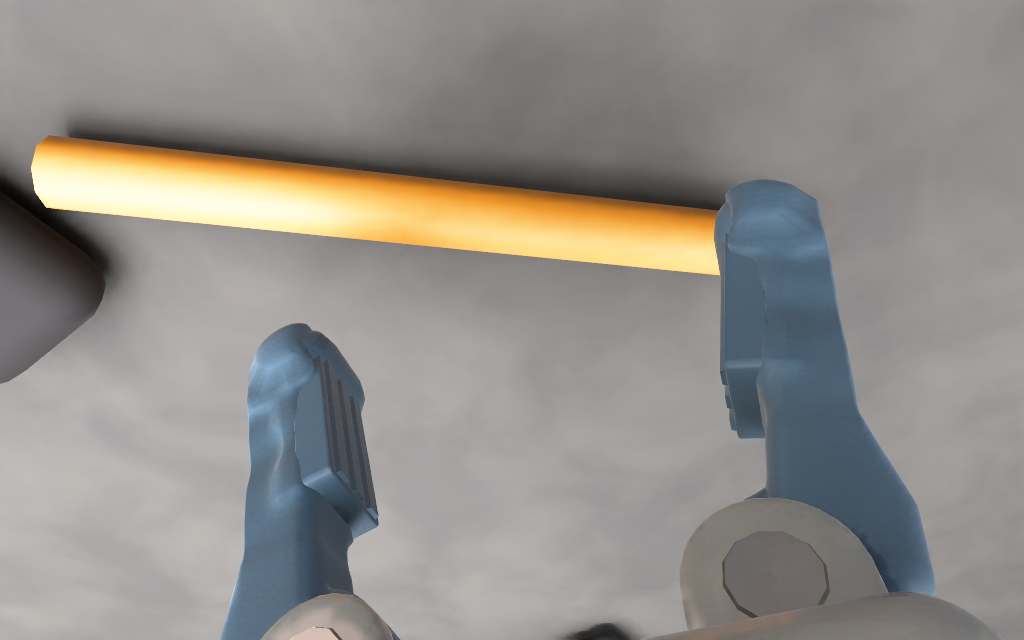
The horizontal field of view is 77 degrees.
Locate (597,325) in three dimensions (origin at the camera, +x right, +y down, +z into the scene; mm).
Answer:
(24, 2, 183)

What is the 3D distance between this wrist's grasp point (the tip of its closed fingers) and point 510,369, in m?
0.072

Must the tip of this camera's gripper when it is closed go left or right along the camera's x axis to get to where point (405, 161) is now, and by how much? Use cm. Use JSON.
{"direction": "left", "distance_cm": 2.7}

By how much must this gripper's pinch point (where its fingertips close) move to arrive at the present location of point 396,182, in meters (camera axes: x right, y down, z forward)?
(-0.028, -0.027, 0.020)

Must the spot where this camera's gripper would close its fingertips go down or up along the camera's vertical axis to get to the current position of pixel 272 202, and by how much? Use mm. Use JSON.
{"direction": "up", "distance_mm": 22}

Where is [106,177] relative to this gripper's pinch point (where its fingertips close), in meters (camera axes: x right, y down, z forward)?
(-0.086, -0.026, 0.010)

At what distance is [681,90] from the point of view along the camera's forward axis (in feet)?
0.465

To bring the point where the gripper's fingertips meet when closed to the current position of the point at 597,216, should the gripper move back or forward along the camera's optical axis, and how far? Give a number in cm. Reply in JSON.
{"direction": "forward", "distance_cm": 2.4}

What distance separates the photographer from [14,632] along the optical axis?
0.277 m

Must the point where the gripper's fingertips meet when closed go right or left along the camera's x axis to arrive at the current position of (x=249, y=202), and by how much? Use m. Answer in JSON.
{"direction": "left", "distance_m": 0.058}

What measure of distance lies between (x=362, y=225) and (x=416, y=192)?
0.55 inches

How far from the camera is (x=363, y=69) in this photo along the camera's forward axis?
0.136 metres

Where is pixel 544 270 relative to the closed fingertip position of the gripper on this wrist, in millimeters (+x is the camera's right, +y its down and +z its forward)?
(7, -9, 47)

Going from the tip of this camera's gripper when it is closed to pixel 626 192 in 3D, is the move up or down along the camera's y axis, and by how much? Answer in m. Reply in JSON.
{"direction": "up", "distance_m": 0.027}

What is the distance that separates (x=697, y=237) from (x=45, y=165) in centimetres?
14.1

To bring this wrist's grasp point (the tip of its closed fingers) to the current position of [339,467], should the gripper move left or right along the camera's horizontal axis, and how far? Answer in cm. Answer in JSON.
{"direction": "left", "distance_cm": 2.8}

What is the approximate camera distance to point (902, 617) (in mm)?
42

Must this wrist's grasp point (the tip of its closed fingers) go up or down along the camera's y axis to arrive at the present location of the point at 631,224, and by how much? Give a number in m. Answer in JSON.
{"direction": "up", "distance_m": 0.018}

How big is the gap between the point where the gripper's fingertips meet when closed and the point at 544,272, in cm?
4.9
